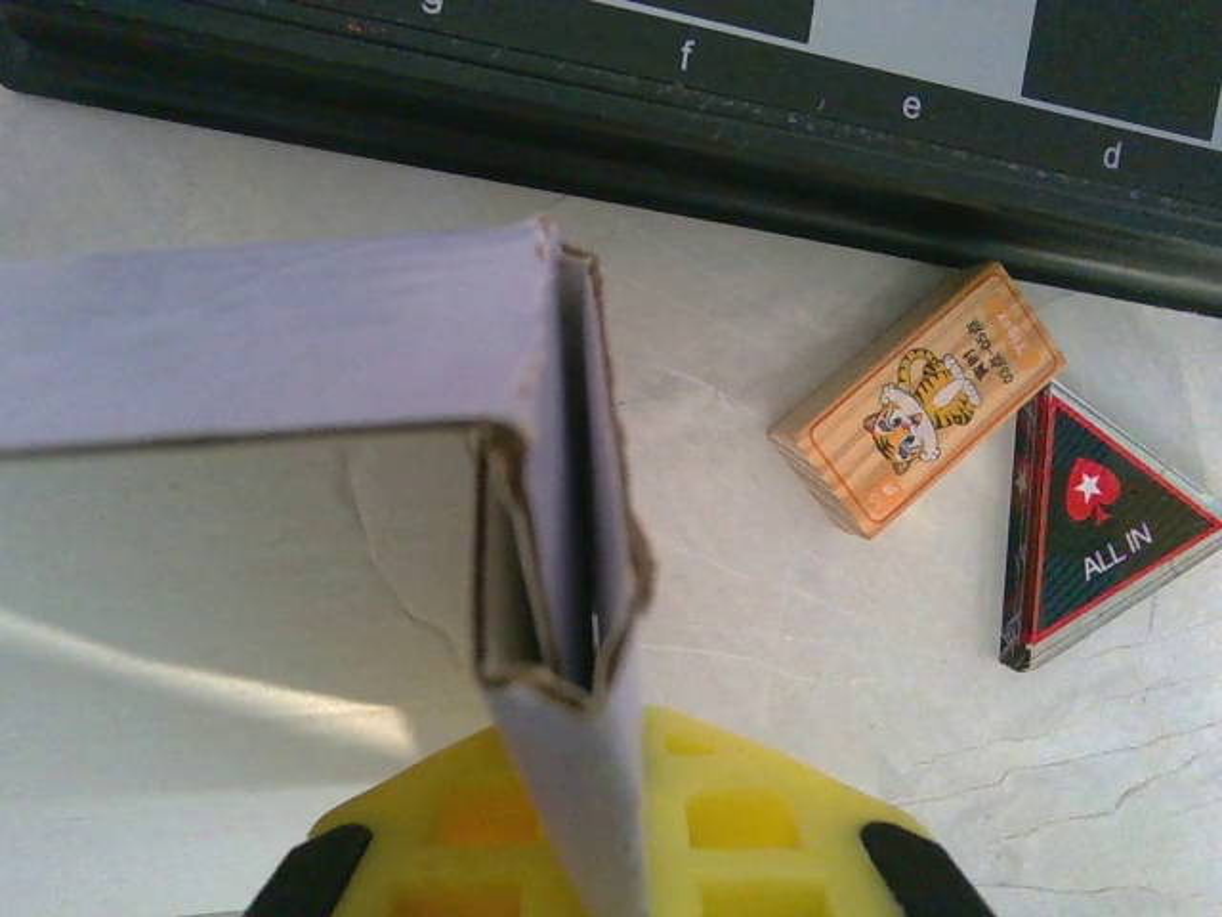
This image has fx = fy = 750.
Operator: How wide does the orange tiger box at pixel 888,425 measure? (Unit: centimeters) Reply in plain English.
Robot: Edge to edge, the orange tiger box at pixel 888,425 spans 3.0 cm.
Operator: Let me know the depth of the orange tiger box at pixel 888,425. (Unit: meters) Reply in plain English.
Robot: The orange tiger box at pixel 888,425 sits 0.157 m from the camera.
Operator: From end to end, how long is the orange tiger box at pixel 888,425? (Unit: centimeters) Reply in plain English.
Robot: Based on the photo, the length of the orange tiger box at pixel 888,425 is estimated at 6.1 cm.
